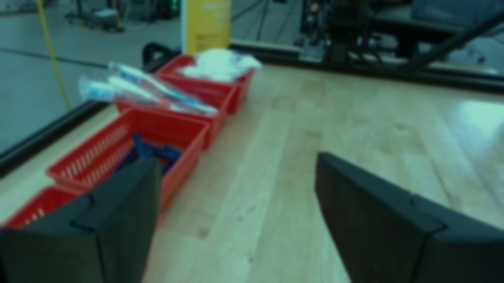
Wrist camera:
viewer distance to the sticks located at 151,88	0.48m.
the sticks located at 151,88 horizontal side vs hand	Left.
